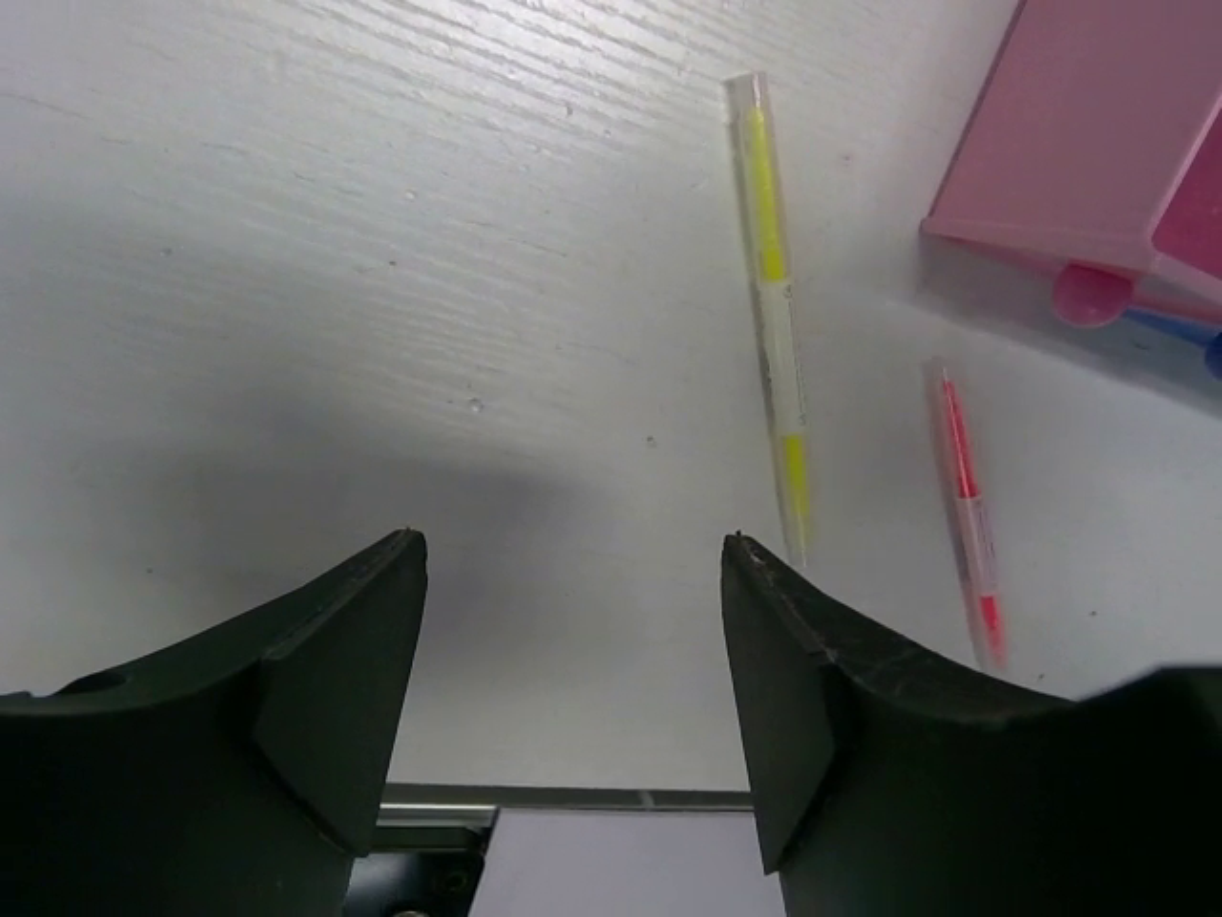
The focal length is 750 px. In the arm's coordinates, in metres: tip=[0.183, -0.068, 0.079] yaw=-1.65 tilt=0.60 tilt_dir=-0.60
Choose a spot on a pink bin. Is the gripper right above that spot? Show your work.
Pink bin: pixel (1089, 161)
Where the gripper would land: (499, 439)
Error right in the image: about 0.136 m
Error up in the image: about 0.073 m
Image right, in the arm's axes = (cos(yaw), sin(yaw)) = (cos(-1.65), sin(-1.65)) = (-0.079, -0.997)
Image up, in the arm's axes = (-sin(yaw), cos(yaw)) = (0.997, -0.079)
Move = error right * image right + error up * image up = 0.136 * (-0.079, -0.997) + 0.073 * (0.997, -0.079) = (0.062, -0.141) m
Target = tip + move = (0.183, -0.068) + (0.062, -0.141) = (0.245, -0.209) m
Distance to move = sqrt(0.062^2 + (-0.141)^2) = 0.154 m
Lined up (within 0.02 m)? 0.154 >= 0.02, so no
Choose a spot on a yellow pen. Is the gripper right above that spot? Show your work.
Yellow pen: pixel (749, 90)
Where the gripper would land: (499, 439)
Error right in the image: about 0.070 m
Error up in the image: about 0.091 m
Image right, in the arm's axes = (cos(yaw), sin(yaw)) = (cos(-1.65), sin(-1.65)) = (-0.079, -0.997)
Image up, in the arm's axes = (-sin(yaw), cos(yaw)) = (0.997, -0.079)
Move = error right * image right + error up * image up = 0.070 * (-0.079, -0.997) + 0.091 * (0.997, -0.079) = (0.085, -0.077) m
Target = tip + move = (0.183, -0.068) + (0.085, -0.077) = (0.268, -0.145) m
Distance to move = sqrt(0.085^2 + (-0.077)^2) = 0.115 m
Lined up (within 0.02 m)? 0.115 >= 0.02, so no
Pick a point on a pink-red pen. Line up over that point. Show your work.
Pink-red pen: pixel (986, 619)
Where the gripper would land: (499, 439)
Error right in the image: about 0.194 m
Error up in the image: about -0.099 m
Image right, in the arm's axes = (cos(yaw), sin(yaw)) = (cos(-1.65), sin(-1.65)) = (-0.079, -0.997)
Image up, in the arm's axes = (-sin(yaw), cos(yaw)) = (0.997, -0.079)
Move = error right * image right + error up * image up = 0.194 * (-0.079, -0.997) + (-0.099) * (0.997, -0.079) = (-0.114, -0.186) m
Target = tip + move = (0.183, -0.068) + (-0.114, -0.186) = (0.069, -0.254) m
Distance to move = sqrt((-0.114)^2 + (-0.186)^2) = 0.218 m
Lined up already (within 0.02 m)? 0.218 >= 0.02, so no
